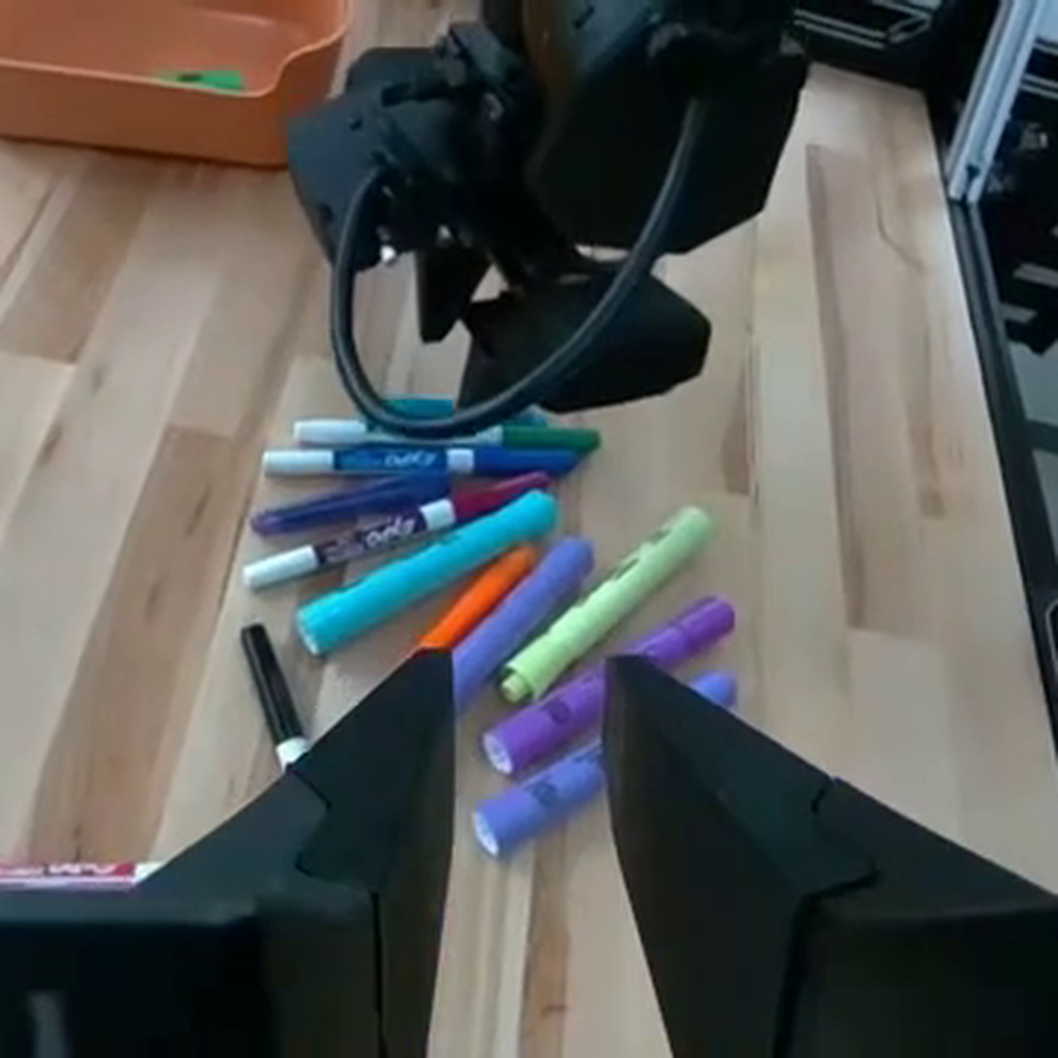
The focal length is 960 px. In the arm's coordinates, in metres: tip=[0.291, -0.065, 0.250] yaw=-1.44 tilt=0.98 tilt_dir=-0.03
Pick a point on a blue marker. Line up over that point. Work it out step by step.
Blue marker: pixel (371, 456)
Where the gripper would land: (325, 1022)
Offset right in the picture ≈ 0.001 m
Offset up in the picture ≈ 0.215 m
Picture right, in the arm's axes = (cos(yaw), sin(yaw)) = (cos(-1.44), sin(-1.44)) = (0.130, -0.991)
Picture up, in the arm's axes = (-sin(yaw), cos(yaw)) = (0.991, 0.130)
Move = offset right × picture right + offset up × picture up = 0.001 × (0.130, -0.991) + 0.215 × (0.991, 0.130) = (0.213, 0.027) m
Target = tip + move = (0.291, -0.065) + (0.213, 0.027) = (0.504, -0.038) m
Length of the move = √(0.213² + 0.027²) = 0.215 m
Lined up to begin with (within 0.02 m)? 0.215 ≥ 0.02, so no
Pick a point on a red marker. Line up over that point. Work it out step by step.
Red marker: pixel (448, 512)
Where the gripper would land: (325, 1022)
Offset right in the picture ≈ 0.035 m
Offset up in the picture ≈ 0.191 m
Picture right, in the arm's axes = (cos(yaw), sin(yaw)) = (cos(-1.44), sin(-1.44)) = (0.130, -0.991)
Picture up, in the arm's axes = (-sin(yaw), cos(yaw)) = (0.991, 0.130)
Move = offset right × picture right + offset up × picture up = 0.035 × (0.130, -0.991) + 0.191 × (0.991, 0.130) = (0.194, -0.010) m
Target = tip + move = (0.291, -0.065) + (0.194, -0.010) = (0.485, -0.075) m
Length of the move = √(0.194² + (-0.010)²) = 0.194 m
Lined up to begin with (within 0.02 m)? 0.194 ≥ 0.02, so no
